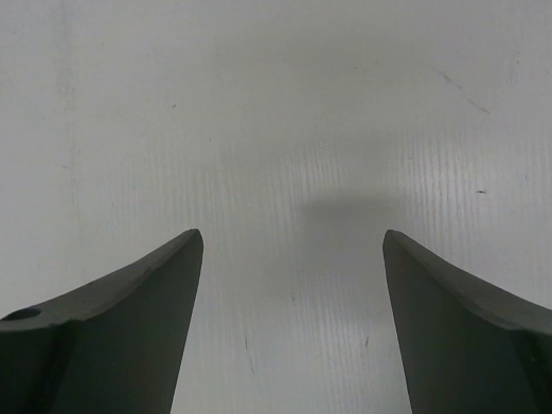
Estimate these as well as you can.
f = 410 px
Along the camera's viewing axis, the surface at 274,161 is 27.7 cm out.
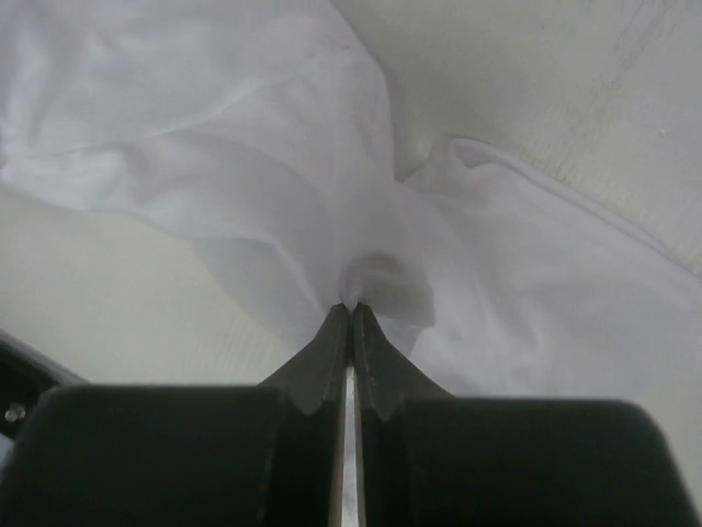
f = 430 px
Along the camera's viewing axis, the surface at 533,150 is 22.5 cm out.
